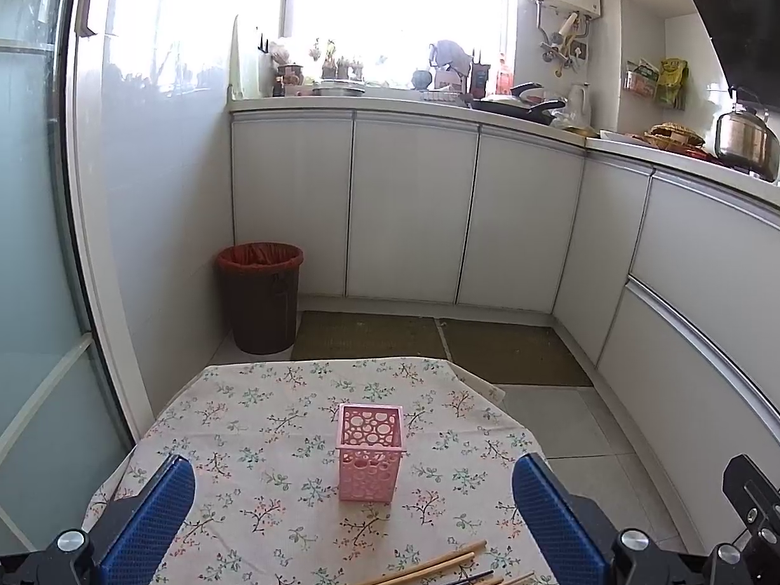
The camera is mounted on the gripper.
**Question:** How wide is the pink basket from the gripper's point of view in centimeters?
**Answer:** 6.9

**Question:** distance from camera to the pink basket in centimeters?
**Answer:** 43.1

